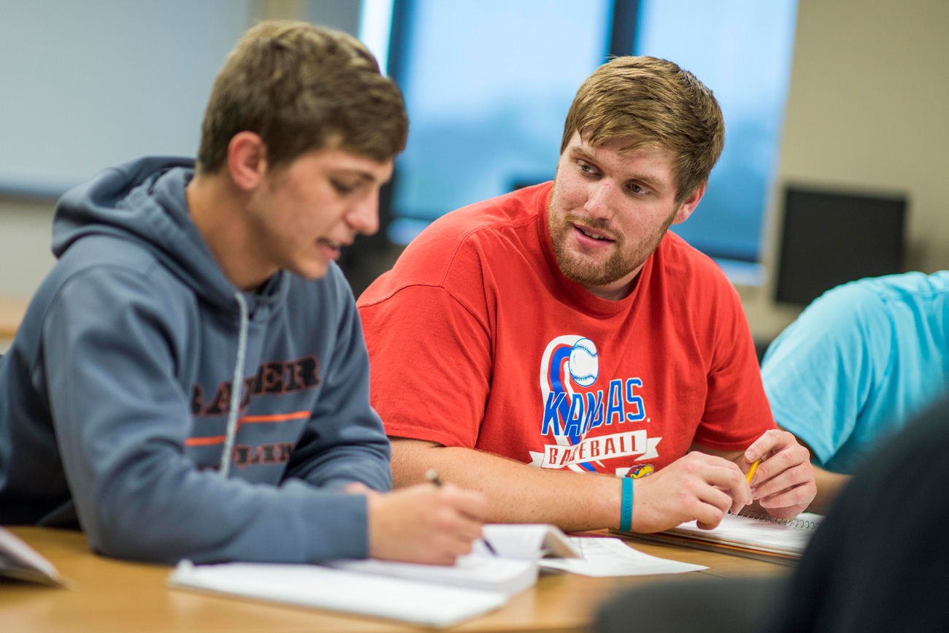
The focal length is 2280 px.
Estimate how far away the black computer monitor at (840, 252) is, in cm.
569.7
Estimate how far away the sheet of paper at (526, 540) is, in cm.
253.7
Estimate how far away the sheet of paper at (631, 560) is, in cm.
262.3
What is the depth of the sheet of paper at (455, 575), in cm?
242.8
